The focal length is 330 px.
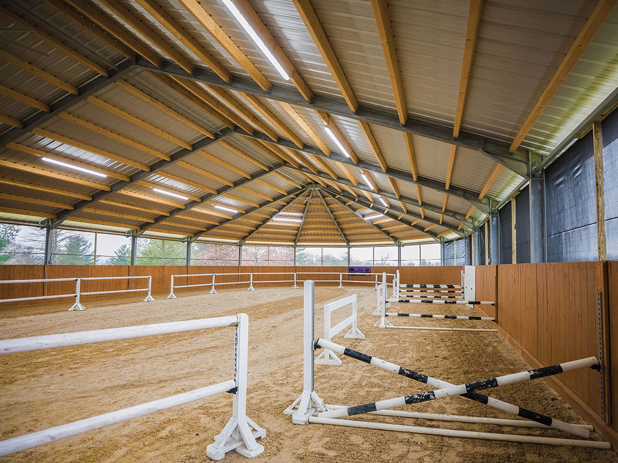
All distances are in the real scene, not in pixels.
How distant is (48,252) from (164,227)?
218 inches

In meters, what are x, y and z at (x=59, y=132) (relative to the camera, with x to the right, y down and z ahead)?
(-7.30, -2.92, 9.92)

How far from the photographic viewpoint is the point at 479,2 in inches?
124

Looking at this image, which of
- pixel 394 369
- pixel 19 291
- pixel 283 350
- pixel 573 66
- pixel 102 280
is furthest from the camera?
pixel 102 280

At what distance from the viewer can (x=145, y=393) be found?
12.2 feet

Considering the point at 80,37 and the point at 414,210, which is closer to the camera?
the point at 80,37

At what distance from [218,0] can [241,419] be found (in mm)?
5584

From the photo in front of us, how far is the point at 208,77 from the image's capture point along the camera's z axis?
7862 mm

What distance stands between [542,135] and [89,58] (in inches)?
385

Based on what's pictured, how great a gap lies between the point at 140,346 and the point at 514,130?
7.75 metres

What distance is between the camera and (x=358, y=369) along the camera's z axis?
4.56 metres

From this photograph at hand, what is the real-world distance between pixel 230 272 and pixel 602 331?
69.1 feet

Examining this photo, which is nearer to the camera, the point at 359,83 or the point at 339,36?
the point at 339,36

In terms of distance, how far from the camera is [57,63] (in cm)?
779

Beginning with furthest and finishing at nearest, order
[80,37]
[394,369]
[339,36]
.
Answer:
[80,37] > [339,36] > [394,369]

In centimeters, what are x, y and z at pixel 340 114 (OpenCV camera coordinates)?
(69, -252, 699)

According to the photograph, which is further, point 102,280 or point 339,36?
point 102,280

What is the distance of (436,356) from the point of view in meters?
5.13

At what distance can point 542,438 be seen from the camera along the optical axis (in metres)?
2.52

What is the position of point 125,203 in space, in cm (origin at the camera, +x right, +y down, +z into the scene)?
(-840, -129, 1540)

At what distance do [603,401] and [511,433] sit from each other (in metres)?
0.80

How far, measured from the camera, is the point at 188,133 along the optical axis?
11.6 meters

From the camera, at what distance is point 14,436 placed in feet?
9.26
